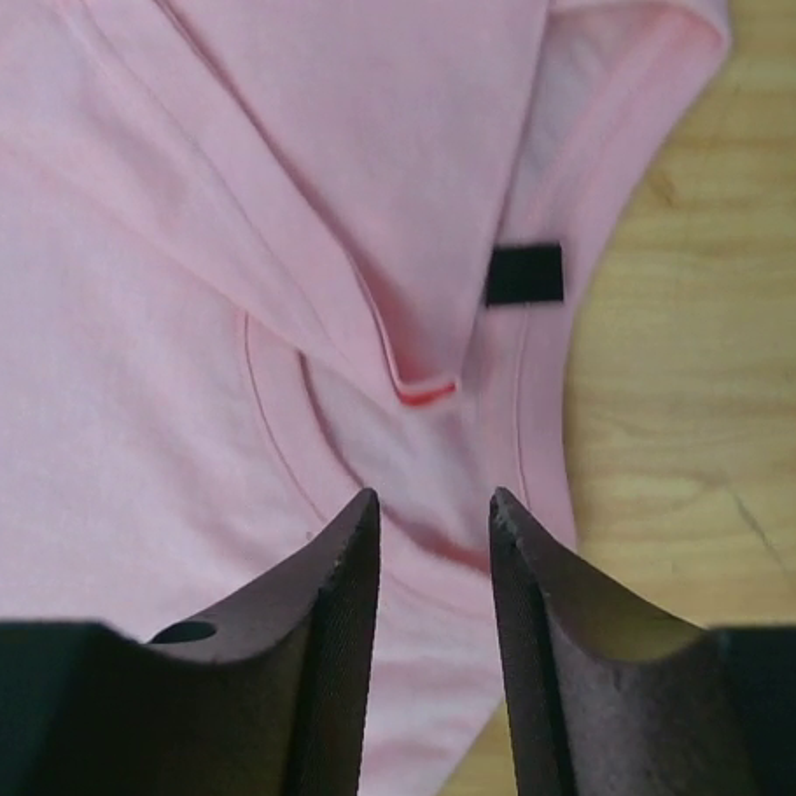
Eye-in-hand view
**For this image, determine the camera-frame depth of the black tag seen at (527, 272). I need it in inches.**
7.2 inches

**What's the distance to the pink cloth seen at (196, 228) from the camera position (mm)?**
195 millimeters

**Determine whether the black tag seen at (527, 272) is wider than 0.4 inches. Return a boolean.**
true

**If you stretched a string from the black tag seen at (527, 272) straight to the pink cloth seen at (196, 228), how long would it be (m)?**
0.096 meters

